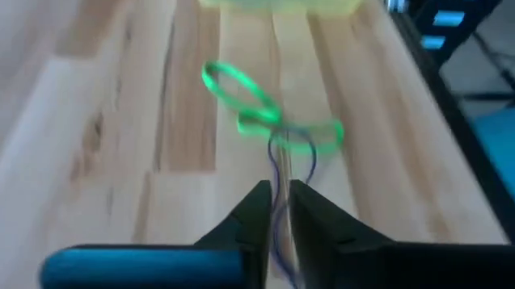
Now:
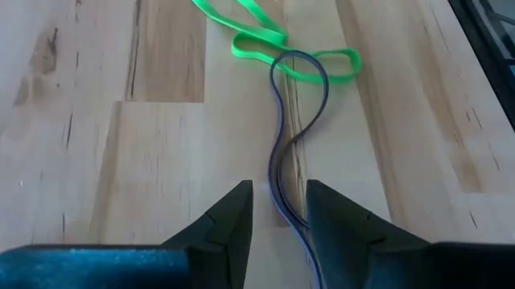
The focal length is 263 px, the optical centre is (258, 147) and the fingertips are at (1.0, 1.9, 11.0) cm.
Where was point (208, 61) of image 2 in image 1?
[218, 136]
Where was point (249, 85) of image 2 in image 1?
[251, 156]
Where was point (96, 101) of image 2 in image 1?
[131, 173]
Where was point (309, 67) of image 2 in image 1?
[300, 138]
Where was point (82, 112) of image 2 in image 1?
[120, 183]
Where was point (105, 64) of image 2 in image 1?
[138, 141]
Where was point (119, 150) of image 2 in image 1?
[149, 213]
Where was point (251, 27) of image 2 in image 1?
[253, 105]
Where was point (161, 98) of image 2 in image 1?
[182, 168]
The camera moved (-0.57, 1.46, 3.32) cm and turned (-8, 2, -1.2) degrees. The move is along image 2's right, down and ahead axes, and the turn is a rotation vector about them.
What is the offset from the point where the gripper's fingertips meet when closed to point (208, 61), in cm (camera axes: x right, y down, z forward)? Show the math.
Match in image 1: (218, 136)
Lens distortion: small
Without the rotation = (218, 136) rotated by (8, -2, 1.2) degrees = (208, 98)
Disparity in y = 98 - 61 = 37 px
Pixels from centre = 98 - 147 = -49 px
Depth = (focal length * move down - pixels from centre * move ahead) / disparity = (263 * 1.46 - (-49) * 3.32) / 37 = (383.98 - (-162.68)) / 37 = 546.66 / 37 = 14.8 cm
Right of the camera = (x - centre x) * depth / focal length = (208 - 258) * 14.8 / 263 = -2.8 cm
Down from the camera = (y - centre y) * depth / focal length = (61 - 147) * 14.8 / 263 = -4.8 cm
From the fingertips = (right, down, depth) - fingertips = (-2.8, -4.8, 14.8) - (1.0, 1.9, 11.0) = (-3.8, -6.7, 3.8) cm
Between the fingers? no
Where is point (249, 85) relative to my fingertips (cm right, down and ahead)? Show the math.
Match in image 1: (251, 156)
Lens distortion: small
Without the rotation = (251, 156) rotated by (8, -2, 1.2) degrees = (242, 119)
Disparity in y = 119 - 85 = 34 px
Pixels from centre = 119 - 147 = -28 px
Depth = (focal length * move down - pixels from centre * move ahead) / disparity = (263 * 1.46 - (-28) * 3.32) / 34 = (383.98 - (-92.96)) / 34 = 476.94 / 34 = 14.0 cm
Right of the camera = (x - centre x) * depth / focal length = (249 - 258) * 14.0 / 263 = -0.5 cm
Down from the camera = (y - centre y) * depth / focal length = (85 - 147) * 14.0 / 263 = -3.3 cm
From the fingertips = (right, down, depth) - fingertips = (-0.5, -3.3, 14.0) - (1.0, 1.9, 11.0) = (-1.5, -5.2, 3.0) cm
Between the fingers? no
